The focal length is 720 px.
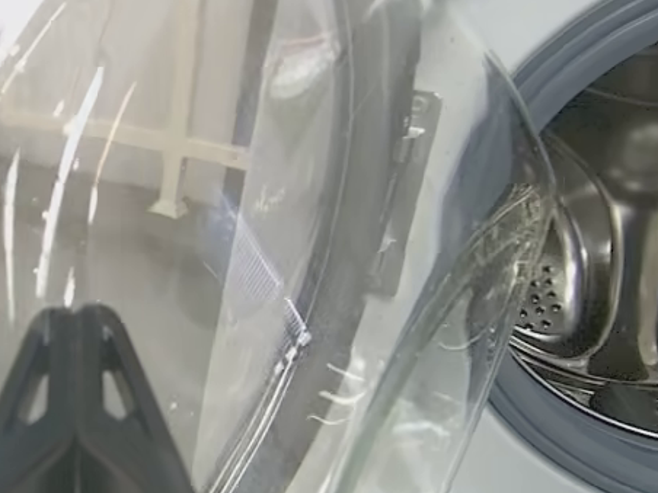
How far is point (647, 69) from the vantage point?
673 millimetres

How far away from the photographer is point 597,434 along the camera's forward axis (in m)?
0.504

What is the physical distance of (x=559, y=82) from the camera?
41.5 centimetres

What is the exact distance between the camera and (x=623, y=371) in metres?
0.781

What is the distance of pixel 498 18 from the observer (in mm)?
408

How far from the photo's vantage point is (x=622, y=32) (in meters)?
0.403

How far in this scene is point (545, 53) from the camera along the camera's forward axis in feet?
1.348
